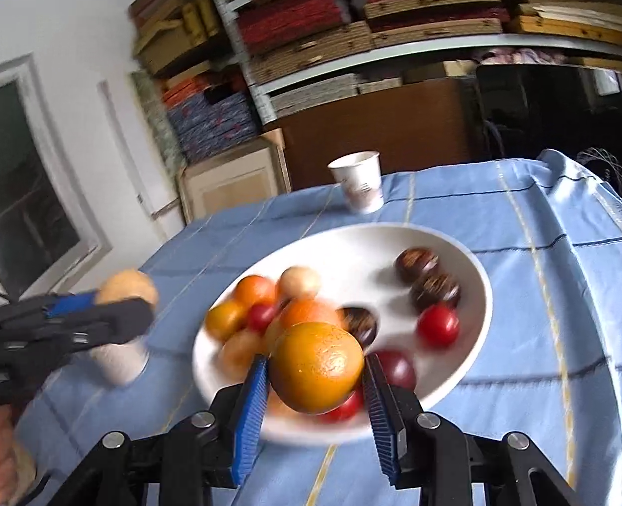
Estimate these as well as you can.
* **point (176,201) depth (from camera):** 1.61 metres.
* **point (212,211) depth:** 1.54 metres.
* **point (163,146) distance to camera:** 1.53 metres.
